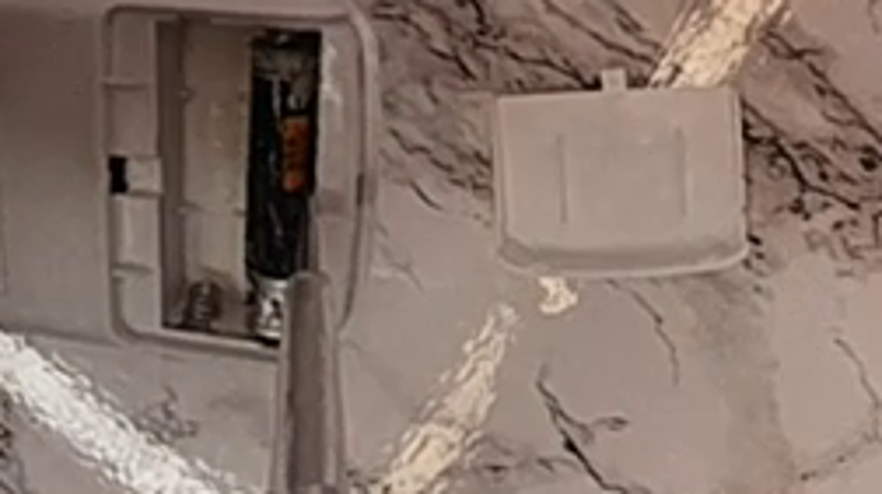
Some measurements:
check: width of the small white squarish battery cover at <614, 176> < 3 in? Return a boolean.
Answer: True
